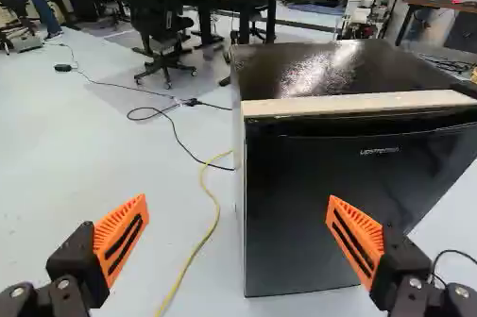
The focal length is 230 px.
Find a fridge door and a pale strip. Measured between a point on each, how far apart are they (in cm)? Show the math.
Fridge door: pixel (304, 191), depth: about 44.7 cm
Pale strip: pixel (361, 103), depth: about 38.3 cm
Gap across the image: about 18.0 cm
Depth gap = 44.7 - 38.3 = 6.4 cm
Distance = sqrt(gap across the image^2 + depth gap^2) = sqrt(18.0^2 + 6.4^2) = 19.1 cm
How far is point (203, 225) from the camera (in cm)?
107.7
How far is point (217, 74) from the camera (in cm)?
240.0
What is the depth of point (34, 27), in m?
4.03
